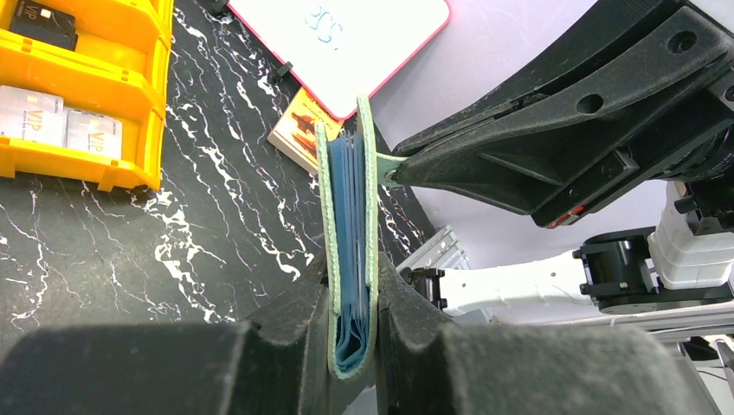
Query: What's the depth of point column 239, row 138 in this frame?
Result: 23.9 inches
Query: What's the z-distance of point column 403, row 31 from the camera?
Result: 27.3 inches
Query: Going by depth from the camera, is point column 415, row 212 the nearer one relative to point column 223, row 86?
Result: no
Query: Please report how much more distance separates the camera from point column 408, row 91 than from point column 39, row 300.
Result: 16.6 inches
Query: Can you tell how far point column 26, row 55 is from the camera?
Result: 15.3 inches
